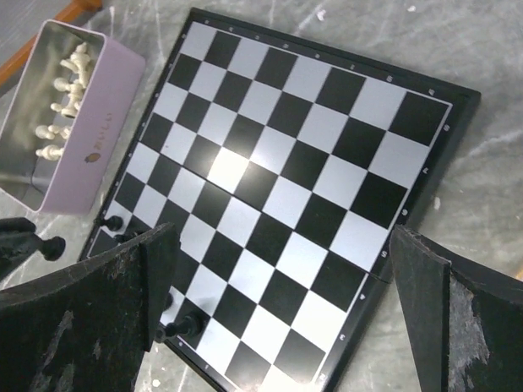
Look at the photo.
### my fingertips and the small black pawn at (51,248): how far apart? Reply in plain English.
The small black pawn at (51,248) is 160 mm away.

